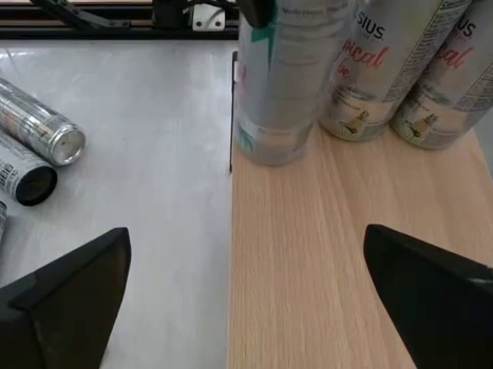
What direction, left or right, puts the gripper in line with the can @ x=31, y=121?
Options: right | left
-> left
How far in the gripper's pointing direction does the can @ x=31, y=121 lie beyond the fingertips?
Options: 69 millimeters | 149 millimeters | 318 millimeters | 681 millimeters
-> 318 millimeters
